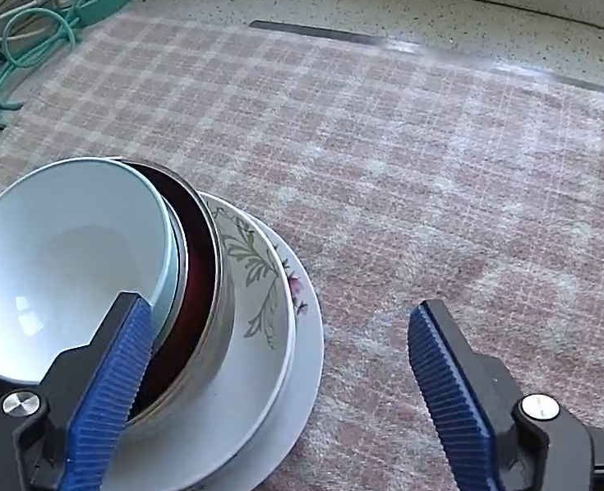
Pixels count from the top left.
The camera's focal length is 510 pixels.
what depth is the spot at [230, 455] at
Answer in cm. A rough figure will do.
Approx. 21 centimeters.

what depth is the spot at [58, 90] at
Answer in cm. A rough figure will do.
Approx. 45 centimeters.

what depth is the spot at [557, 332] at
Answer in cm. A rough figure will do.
Approx. 26 centimeters.

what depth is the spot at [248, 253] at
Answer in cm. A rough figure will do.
Approx. 28 centimeters.

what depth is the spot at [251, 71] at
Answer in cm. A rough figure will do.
Approx. 41 centimeters.

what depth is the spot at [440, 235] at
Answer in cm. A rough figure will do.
Approx. 30 centimeters.

